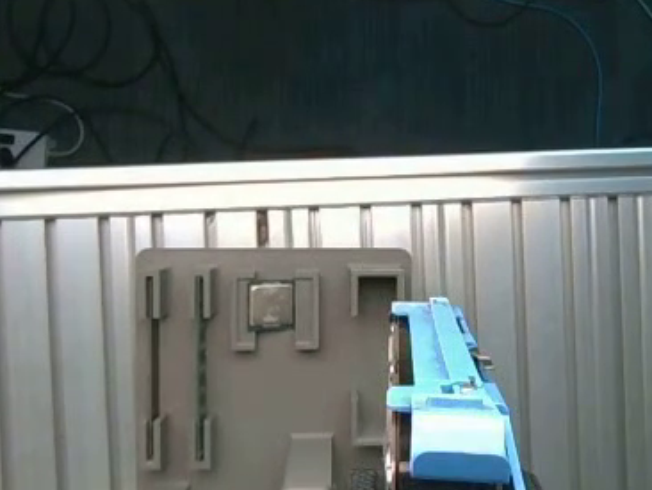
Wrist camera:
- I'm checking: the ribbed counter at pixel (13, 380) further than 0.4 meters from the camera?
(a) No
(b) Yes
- (b) Yes
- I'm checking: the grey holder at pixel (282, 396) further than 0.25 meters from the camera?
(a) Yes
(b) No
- (a) Yes
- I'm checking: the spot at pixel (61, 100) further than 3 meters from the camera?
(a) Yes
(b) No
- (b) No
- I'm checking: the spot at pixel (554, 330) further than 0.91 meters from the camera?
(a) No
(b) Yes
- (a) No
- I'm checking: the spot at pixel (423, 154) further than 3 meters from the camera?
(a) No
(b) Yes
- (a) No
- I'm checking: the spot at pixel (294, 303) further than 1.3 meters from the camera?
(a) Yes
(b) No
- (b) No
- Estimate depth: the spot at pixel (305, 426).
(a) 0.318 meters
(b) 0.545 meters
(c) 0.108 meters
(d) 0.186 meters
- (b) 0.545 meters
